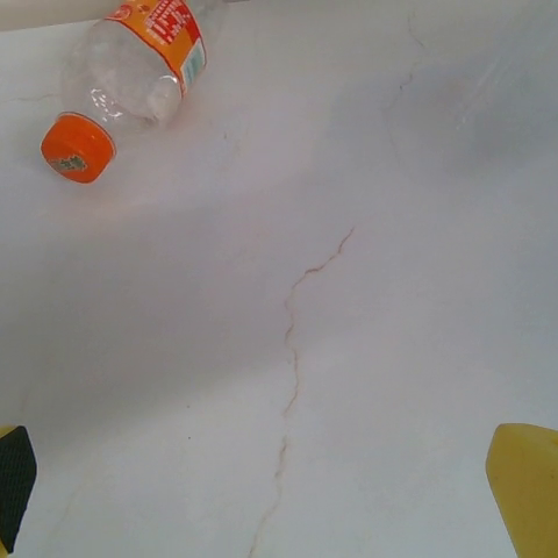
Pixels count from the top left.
In the gripper's frame, the bottle sits relative to its pointing line, up or down, at 6 cm up.
The horizontal and vertical correction to target the orange label is 5 cm left and 9 cm up.
The off-center distance of the bottle from the gripper centerline is 7 cm left.
Depth-wise, along the approach, the orange label lies in front of the fingers by 21 cm.
